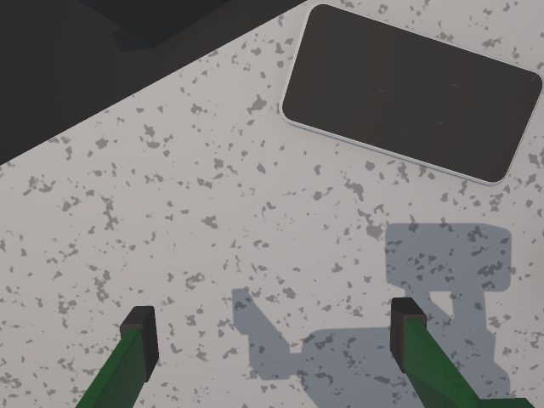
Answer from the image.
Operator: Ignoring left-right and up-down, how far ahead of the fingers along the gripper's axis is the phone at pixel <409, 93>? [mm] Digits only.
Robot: 97
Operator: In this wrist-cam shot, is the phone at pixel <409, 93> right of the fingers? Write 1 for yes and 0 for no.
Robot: 1
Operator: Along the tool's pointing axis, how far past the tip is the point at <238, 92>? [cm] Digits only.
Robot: 10.7
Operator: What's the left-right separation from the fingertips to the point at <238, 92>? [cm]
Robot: 2.1 to the left
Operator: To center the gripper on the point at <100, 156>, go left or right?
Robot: left
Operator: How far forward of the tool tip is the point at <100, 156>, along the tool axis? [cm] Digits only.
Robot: 10.9
